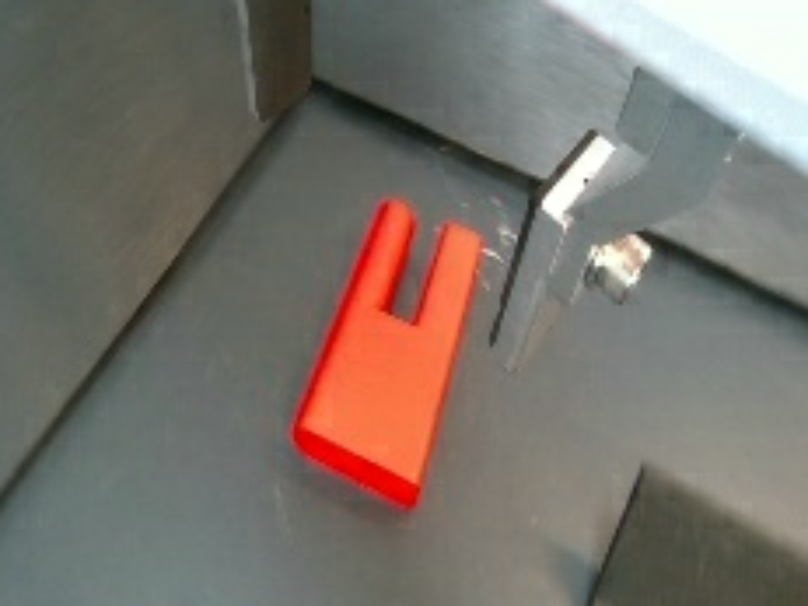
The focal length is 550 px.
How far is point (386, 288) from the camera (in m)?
0.242
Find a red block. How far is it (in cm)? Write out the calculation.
Position in the image: (376, 404)
Edges: (334, 328), (449, 371)
Size in the image = √((449 − 334)² + (371 − 328)²) = 123 px
Real size ≈ 4.9 cm
Distance from the camera = focal length × real size / size in the image = 550 × 4.9 / 123 = 21.9 cm
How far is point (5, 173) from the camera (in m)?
0.210
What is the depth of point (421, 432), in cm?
20.8
